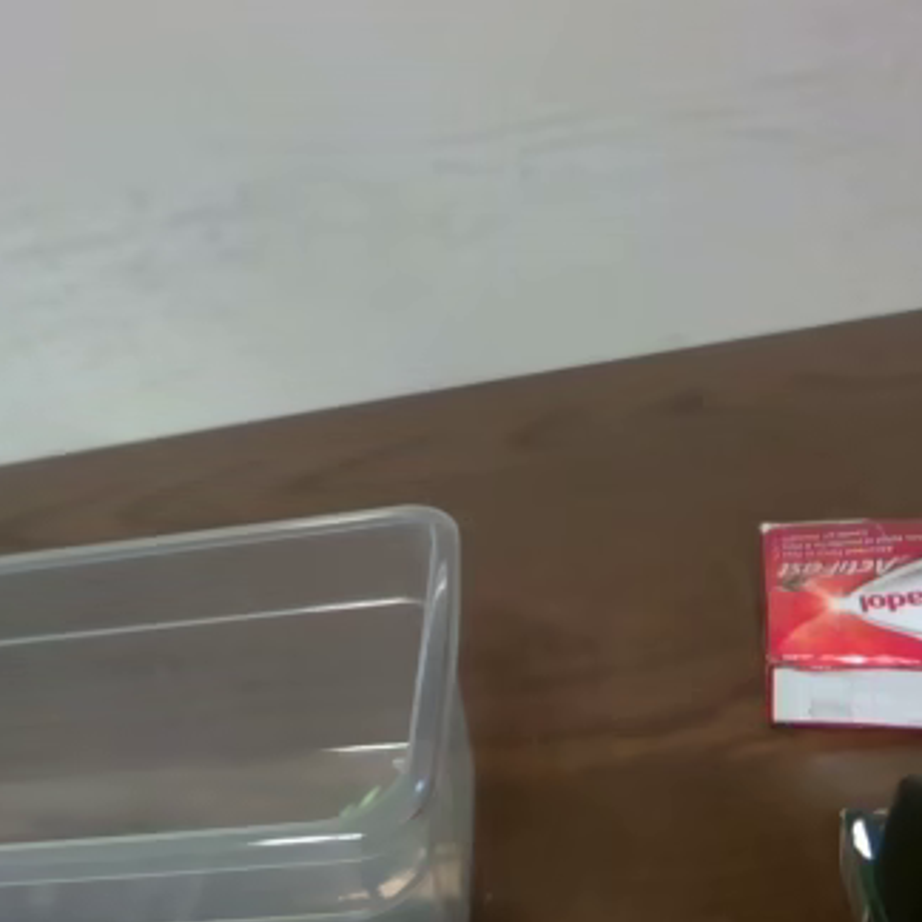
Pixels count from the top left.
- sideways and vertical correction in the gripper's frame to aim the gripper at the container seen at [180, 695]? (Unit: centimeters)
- left 9 centimeters, then down 13 centimeters
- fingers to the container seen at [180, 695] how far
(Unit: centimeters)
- 26 centimeters
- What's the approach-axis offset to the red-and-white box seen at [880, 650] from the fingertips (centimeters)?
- 18 centimeters
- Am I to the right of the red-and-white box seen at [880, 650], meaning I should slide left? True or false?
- false
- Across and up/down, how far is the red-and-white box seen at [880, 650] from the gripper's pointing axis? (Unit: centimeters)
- right 15 centimeters, then down 9 centimeters
